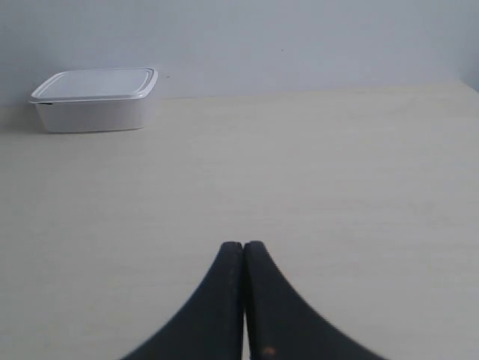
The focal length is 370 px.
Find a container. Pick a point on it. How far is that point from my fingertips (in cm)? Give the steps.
Where the fingertips would meet: at (243, 269), depth: about 12.0 cm
Container: at (77, 100), depth: about 57.0 cm
Ahead = object depth - fingertip depth = 57.0 - 12.0 = 45.0 cm
Right of the fingertips: about -24.9 cm
Down from the fingertips: about -13.3 cm
Straight-line distance = sqrt(ahead^2 + right^2 + down^2) = sqrt(45.0^2 + (-24.9)^2 + (-13.3)^2) = 53.1 cm
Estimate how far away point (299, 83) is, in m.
0.704
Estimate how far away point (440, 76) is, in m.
0.701
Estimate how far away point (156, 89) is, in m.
0.650
